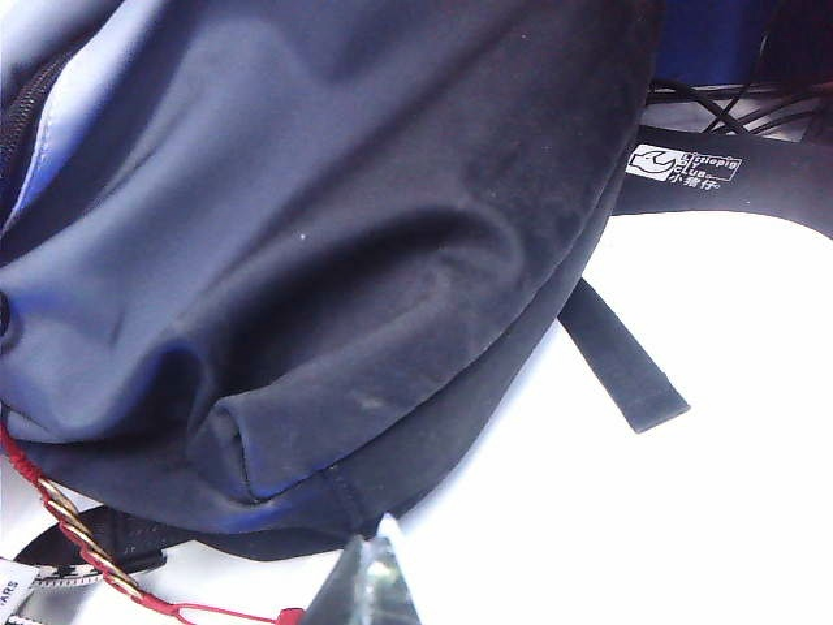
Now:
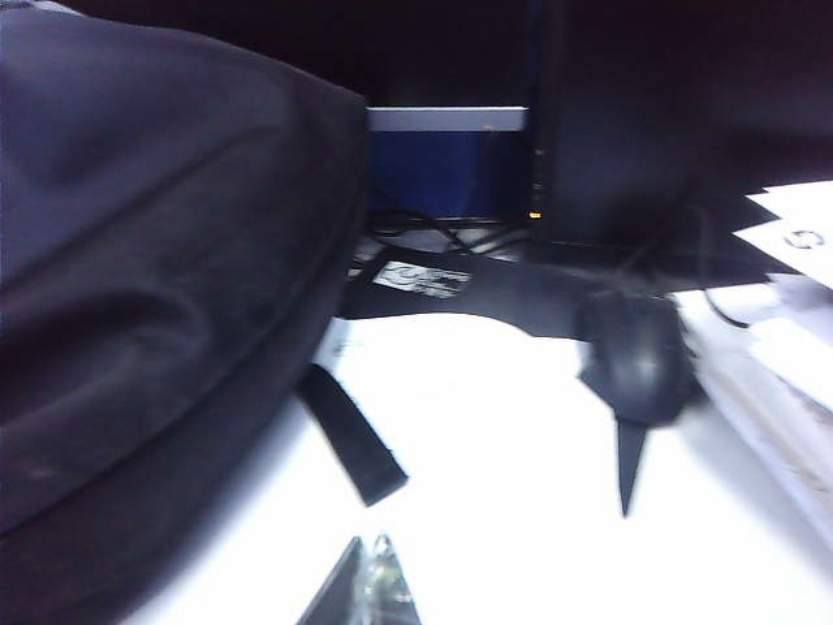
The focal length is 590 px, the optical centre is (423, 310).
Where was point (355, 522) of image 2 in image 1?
[630, 451]
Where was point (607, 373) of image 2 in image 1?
out of view
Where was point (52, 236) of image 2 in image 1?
[348, 139]
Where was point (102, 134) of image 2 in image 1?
[388, 15]
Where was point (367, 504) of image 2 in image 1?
[637, 429]
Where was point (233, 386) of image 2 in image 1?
[530, 309]
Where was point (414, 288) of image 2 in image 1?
[670, 177]
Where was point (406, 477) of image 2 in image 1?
[687, 407]
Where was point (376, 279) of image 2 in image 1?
[627, 167]
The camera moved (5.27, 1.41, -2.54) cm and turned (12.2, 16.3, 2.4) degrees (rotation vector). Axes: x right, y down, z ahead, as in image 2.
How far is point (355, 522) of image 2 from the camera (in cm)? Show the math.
In image 1: (630, 451)
Lens distortion: small
Corrected for the turn = (630, 451) rotated by (-12.2, -16.3, -2.4) degrees = (470, 575)
Disparity in x = 470 − 355 = 115 px
Pixels from centre = 470 − 423 = 47 px
Depth = (focal length × move right − pixels from centre × move ahead) / disparity = (590 × 5.27 − 47 × (-2.54)) / 115 = (3109.3 − (-119.38)) / 115 = 3228.68 / 115 = 28.1 cm
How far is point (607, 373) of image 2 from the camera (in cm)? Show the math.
In image 1: out of view, so can't triangulate
Estimated depth ≈ 34.8 cm
